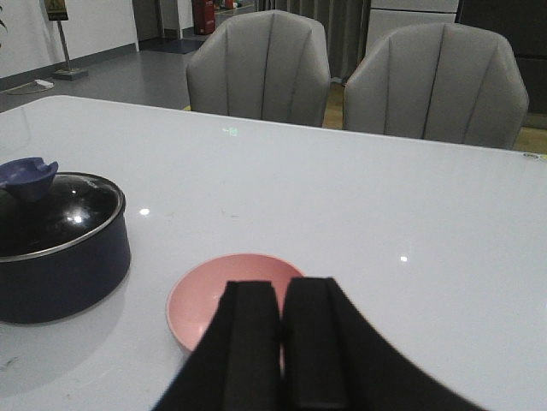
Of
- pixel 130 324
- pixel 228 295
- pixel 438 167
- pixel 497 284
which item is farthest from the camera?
pixel 438 167

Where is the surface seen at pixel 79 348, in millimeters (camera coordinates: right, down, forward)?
(-183, 144, 403)

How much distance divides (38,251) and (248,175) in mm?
390

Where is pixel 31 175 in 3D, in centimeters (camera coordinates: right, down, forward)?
(-24.2, -2.0, 42.9)

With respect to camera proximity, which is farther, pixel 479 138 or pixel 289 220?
pixel 479 138

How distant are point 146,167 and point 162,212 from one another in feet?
0.535

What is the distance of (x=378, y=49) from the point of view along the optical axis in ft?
4.014

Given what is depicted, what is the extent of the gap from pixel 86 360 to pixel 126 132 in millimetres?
592

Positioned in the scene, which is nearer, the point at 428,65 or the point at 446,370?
the point at 446,370

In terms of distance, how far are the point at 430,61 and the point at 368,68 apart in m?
0.182

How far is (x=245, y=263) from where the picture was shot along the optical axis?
1.436 ft

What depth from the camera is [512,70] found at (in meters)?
1.095

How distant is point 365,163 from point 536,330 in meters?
0.403

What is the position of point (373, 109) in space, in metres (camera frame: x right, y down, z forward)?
(0.299, -0.253, 1.238)

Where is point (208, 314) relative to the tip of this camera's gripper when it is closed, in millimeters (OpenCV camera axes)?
(-62, 79, 277)

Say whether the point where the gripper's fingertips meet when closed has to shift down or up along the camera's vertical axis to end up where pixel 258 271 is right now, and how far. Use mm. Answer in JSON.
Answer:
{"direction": "down", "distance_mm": 46}

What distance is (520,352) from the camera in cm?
40.5

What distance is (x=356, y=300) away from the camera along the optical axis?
462mm

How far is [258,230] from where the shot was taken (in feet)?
1.898

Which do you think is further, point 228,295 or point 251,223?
point 251,223

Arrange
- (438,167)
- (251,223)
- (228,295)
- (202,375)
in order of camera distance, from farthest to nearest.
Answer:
1. (438,167)
2. (251,223)
3. (228,295)
4. (202,375)

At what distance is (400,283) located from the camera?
19.20 inches

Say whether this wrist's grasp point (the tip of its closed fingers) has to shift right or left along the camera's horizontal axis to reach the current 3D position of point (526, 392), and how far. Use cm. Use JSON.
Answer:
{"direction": "right", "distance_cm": 21.8}

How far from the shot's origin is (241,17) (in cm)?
141.0

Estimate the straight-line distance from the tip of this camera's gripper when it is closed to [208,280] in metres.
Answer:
0.315

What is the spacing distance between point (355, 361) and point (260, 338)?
19 mm

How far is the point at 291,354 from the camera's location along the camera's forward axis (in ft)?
0.268
